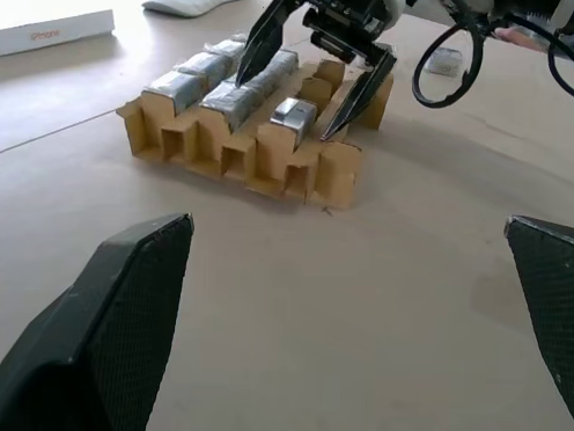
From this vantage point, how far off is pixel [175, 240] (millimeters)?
92 mm
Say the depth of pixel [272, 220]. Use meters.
0.288 m
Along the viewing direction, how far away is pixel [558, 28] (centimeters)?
30.5 cm
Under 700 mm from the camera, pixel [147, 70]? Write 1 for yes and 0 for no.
1
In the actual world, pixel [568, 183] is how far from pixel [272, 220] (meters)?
0.253 m
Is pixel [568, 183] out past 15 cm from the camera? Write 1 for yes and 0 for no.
1
